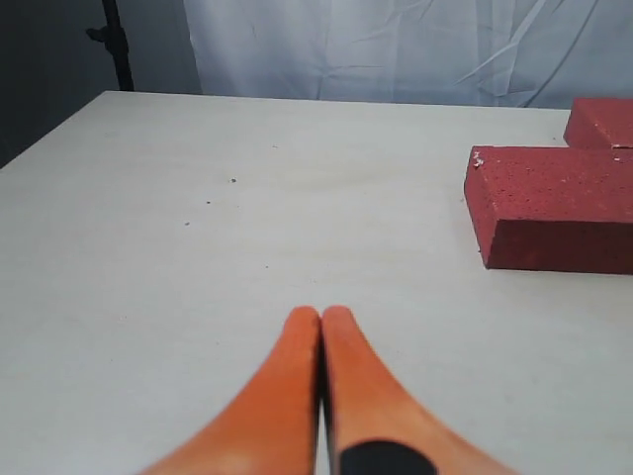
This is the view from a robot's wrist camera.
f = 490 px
how much to nudge the hand left or right for the brick at pixel (550, 208)
(A) 0.18 metres to the right (B) 0.18 metres to the left
-> (A) 0.18 metres to the right
In the approach direction, what's the distance between the fingertips and the brick at pixel (550, 208)?
(A) 0.18 metres (B) 0.25 metres (C) 0.12 metres (D) 0.35 metres
-> (B) 0.25 metres
